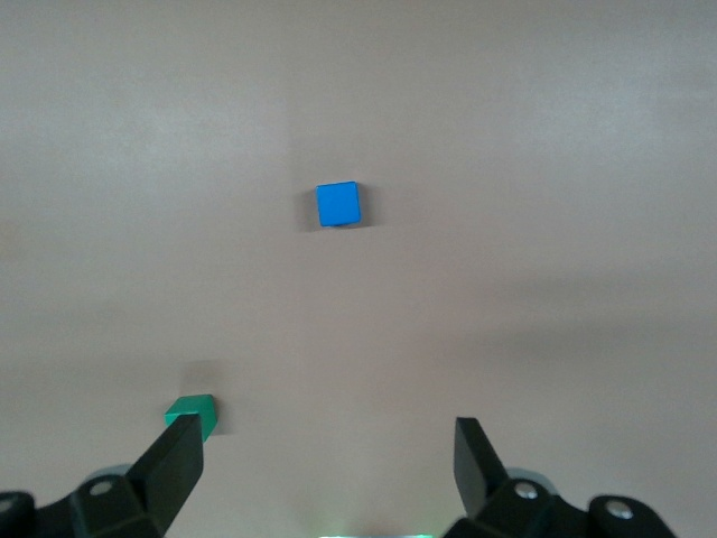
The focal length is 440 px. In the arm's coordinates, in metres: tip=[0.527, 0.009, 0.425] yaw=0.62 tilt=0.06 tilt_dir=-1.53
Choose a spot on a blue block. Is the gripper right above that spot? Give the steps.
Blue block: pixel (337, 198)
Spot straight below the gripper: (360, 263)
Offset right in the image ≈ -0.024 m
Offset up in the image ≈ 0.086 m
Image right, in the arm's axes = (cos(yaw), sin(yaw)) = (cos(0.62), sin(0.62)) = (0.814, 0.581)
Image up, in the arm's axes = (-sin(yaw), cos(yaw)) = (-0.581, 0.814)
Move = offset right × image right + offset up × image up = -0.024 × (0.814, 0.581) + 0.086 × (-0.581, 0.814) = (-0.070, 0.056) m
New position = tip + move = (0.527, 0.009) + (-0.070, 0.056) = (0.457, 0.065) m
Length of the move = √((-0.070)² + 0.056²) = 0.090 m
Lined up (within 0.02 m)? 0.090 ≥ 0.02, so no
